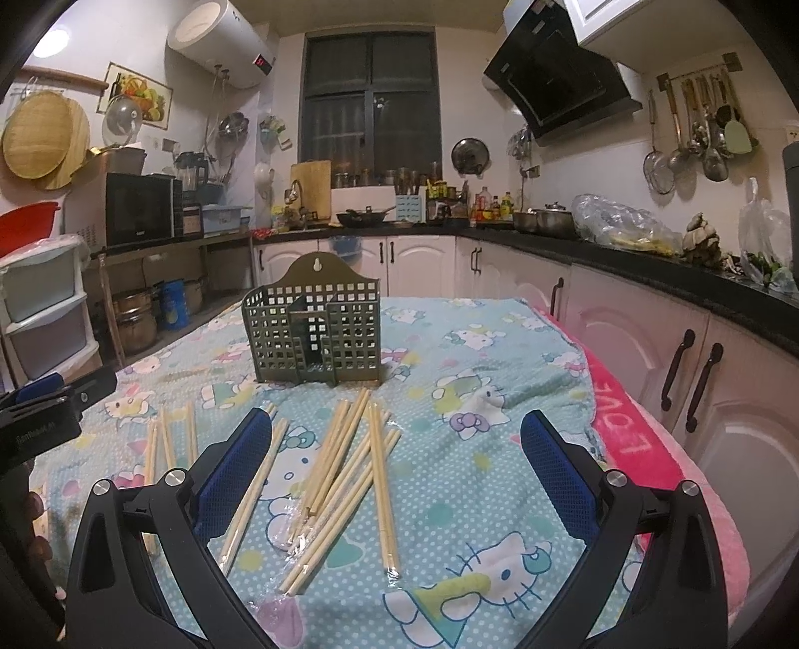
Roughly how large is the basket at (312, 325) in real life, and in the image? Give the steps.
True size ≈ 17.5 cm
Edges: (310, 253), (311, 381)
Apparent size = √((311 − 310)² + (381 − 253)²) = 128 px
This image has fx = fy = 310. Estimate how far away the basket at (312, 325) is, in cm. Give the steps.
Depth = focal length × true size / apparent size = 310 × 17.5 / 128 = 42.4 cm
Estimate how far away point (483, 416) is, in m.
0.305
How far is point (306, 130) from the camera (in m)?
2.103
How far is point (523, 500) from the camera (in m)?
0.196
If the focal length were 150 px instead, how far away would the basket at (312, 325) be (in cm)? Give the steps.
Depth = focal length × true size / apparent size = 150 × 17.5 / 128 = 20.5 cm
